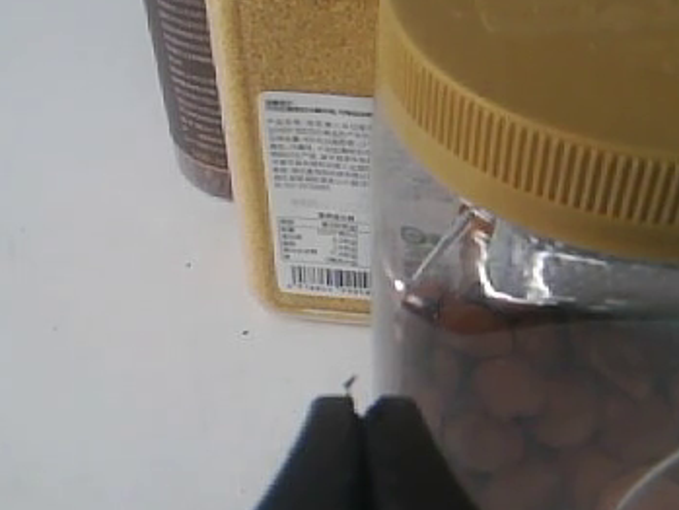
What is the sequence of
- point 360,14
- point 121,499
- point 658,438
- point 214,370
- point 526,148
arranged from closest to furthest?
point 526,148 → point 658,438 → point 360,14 → point 121,499 → point 214,370

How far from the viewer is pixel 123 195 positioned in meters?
0.361

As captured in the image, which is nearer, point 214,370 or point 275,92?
point 275,92

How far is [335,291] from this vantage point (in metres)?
0.294

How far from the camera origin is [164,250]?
33.9 centimetres

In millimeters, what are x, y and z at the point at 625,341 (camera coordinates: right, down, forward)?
(45, 14, 152)

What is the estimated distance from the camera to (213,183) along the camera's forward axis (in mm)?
352

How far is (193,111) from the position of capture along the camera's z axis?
12.98 inches

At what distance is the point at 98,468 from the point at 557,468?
14.6cm

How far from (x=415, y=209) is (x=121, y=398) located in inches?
6.26

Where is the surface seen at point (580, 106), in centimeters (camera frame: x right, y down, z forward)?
(3.3, -2.0, 13.0)

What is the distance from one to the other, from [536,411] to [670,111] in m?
0.063

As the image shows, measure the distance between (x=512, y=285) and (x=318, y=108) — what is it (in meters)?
0.107

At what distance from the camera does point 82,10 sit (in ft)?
1.510

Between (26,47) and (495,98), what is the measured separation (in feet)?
1.170

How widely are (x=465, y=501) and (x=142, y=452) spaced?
0.660 ft

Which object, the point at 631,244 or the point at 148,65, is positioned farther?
the point at 148,65

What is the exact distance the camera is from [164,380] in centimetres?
29.6

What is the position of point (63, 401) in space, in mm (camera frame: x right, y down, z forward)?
(-83, 44, 292)

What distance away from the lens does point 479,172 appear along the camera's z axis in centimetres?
13.8

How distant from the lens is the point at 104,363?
0.302 m

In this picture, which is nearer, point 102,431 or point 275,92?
point 275,92

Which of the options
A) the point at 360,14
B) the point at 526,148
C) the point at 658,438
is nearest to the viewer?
the point at 526,148
